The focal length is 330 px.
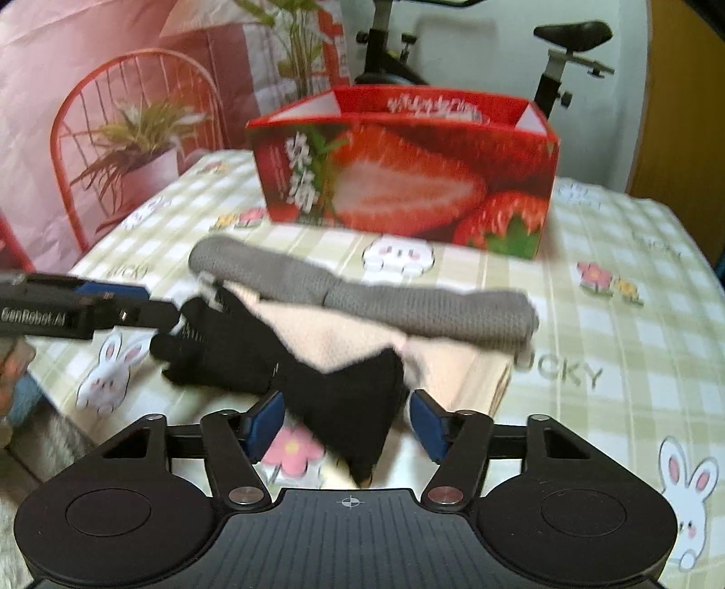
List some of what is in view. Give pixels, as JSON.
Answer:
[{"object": "red wire chair", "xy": [63, 186]}]

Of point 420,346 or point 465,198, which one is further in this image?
point 465,198

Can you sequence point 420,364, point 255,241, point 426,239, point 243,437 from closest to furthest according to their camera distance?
1. point 243,437
2. point 420,364
3. point 426,239
4. point 255,241

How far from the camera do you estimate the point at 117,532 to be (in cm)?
3.8

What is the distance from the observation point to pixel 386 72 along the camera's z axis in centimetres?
95.0

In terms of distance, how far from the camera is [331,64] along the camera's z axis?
2.768 feet

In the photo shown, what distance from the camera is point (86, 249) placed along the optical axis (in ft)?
1.737

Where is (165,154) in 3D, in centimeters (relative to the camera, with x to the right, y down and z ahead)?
(-39.3, -35.1, 59.7)

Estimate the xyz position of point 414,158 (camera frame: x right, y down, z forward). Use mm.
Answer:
(61, -142, 277)

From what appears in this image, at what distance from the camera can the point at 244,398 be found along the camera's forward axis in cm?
23.2

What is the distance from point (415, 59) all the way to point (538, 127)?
1.177 metres

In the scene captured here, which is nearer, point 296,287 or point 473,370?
point 473,370

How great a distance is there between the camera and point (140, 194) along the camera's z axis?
23.12 inches

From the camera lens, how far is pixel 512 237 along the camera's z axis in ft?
0.956

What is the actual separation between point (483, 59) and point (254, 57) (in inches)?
34.08

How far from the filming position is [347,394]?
0.627ft

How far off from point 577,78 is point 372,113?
39.30 inches

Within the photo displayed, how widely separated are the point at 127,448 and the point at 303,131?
1.028 ft
